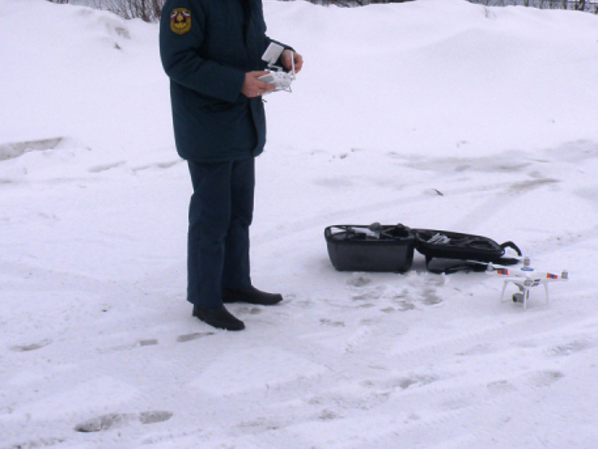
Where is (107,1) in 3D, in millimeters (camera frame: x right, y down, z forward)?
(-3590, -4202, 15497)

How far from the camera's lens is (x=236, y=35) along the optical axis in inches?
148

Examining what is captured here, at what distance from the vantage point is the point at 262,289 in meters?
4.45

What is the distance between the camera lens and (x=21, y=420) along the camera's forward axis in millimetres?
3167

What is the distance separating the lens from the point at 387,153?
7284 mm

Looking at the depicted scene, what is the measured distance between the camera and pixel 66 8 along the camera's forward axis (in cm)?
936

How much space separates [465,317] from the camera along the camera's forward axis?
407 cm

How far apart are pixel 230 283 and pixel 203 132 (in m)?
0.87

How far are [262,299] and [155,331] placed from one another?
1.91ft

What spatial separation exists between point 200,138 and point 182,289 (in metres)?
1.06

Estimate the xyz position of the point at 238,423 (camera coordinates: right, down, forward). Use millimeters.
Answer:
(-215, 722, 3117)

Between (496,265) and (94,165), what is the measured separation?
3579 millimetres

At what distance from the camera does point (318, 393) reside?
3.33 m

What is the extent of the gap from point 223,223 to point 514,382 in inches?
58.5

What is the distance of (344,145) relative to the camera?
7.45m

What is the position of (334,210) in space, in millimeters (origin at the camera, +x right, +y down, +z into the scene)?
(253, -107, 5828)

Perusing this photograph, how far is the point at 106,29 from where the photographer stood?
9259 mm
